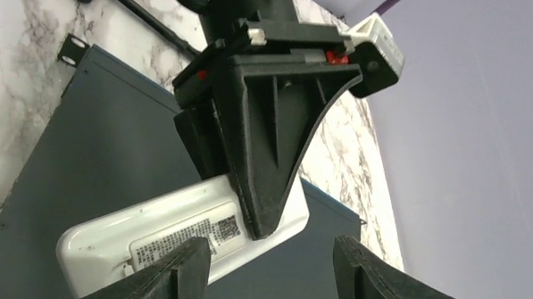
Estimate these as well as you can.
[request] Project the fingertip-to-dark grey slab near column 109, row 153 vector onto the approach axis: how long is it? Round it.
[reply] 0.15 m
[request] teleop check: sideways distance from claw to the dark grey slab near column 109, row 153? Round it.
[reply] left 0.15 m
